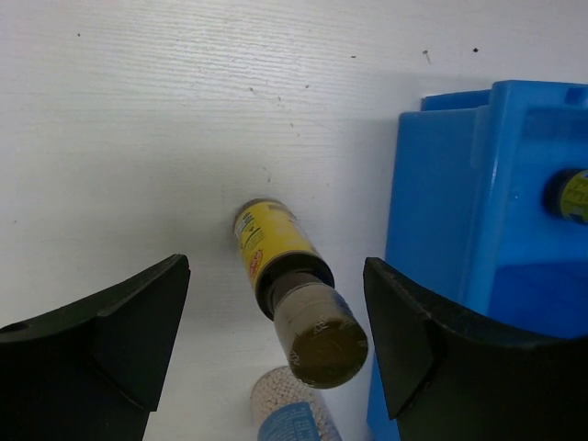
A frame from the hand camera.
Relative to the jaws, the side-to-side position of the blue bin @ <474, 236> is 10 centimeters right.
